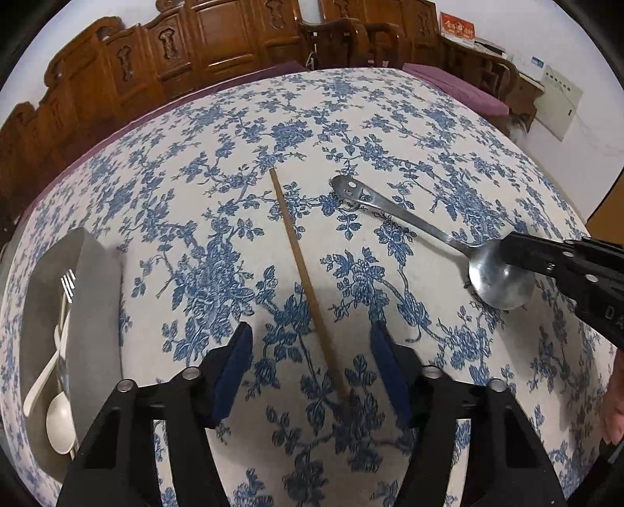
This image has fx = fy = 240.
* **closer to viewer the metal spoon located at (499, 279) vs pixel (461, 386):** pixel (461, 386)
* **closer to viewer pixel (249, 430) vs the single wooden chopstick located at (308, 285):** pixel (249, 430)
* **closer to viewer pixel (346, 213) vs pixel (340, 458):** pixel (340, 458)
